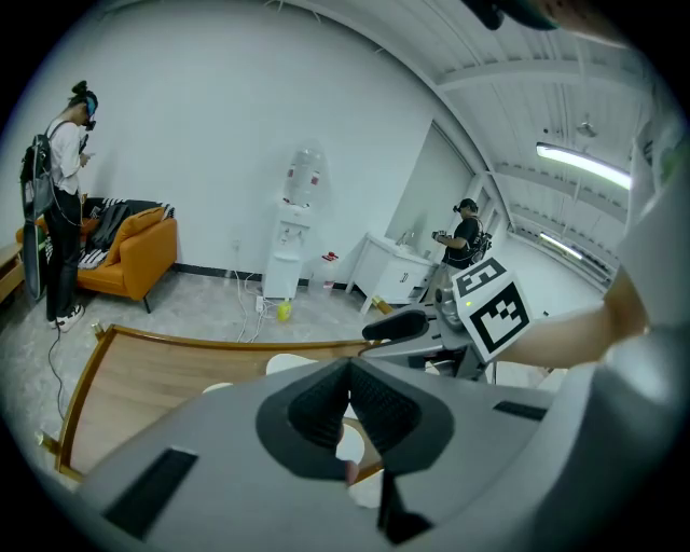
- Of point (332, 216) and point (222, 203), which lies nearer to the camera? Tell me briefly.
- Weighing point (332, 216) against point (222, 203) for camera distance, the nearer is point (222, 203).
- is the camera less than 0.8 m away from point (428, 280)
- no
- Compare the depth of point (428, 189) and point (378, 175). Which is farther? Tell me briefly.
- Between point (428, 189) and point (378, 175), the greater distance from the camera belongs to point (428, 189).
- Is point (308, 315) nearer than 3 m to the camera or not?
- yes
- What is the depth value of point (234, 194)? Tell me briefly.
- The distance from the camera to point (234, 194) is 1.13 m.
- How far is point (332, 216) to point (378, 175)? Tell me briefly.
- The distance separating point (332, 216) and point (378, 175) is roughly 0.66 m.
